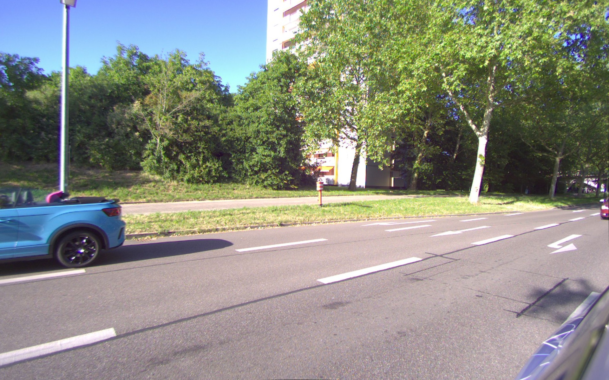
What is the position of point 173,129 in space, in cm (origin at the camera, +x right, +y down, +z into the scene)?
(-772, -333, 1915)

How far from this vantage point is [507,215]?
17.2 m

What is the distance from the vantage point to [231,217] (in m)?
11.5

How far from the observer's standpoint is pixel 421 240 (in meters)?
9.29

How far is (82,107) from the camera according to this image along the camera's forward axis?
20222 mm

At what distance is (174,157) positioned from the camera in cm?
1963

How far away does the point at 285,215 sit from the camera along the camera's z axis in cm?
1262

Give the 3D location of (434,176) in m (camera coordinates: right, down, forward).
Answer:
(16.02, -1.19, 37.66)

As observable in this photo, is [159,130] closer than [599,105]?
Yes

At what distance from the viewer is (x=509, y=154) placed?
1931 inches

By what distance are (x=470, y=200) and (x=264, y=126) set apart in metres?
15.0

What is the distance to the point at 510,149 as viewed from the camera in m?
43.5

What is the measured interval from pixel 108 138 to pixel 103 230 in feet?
51.4

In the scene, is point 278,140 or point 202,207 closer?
point 202,207

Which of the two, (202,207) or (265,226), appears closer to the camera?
(265,226)

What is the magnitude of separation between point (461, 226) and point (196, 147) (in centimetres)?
1592

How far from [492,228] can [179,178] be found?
53.5 ft

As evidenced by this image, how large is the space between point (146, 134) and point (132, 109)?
5.52ft

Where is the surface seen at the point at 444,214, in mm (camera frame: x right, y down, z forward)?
(7741, 1467, 16926)

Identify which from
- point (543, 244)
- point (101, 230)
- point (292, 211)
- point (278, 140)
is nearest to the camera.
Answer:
point (101, 230)

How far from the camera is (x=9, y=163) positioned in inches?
650

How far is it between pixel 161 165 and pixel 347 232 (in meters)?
13.2

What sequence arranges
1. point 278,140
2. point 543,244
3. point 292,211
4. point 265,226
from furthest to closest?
point 278,140
point 292,211
point 265,226
point 543,244
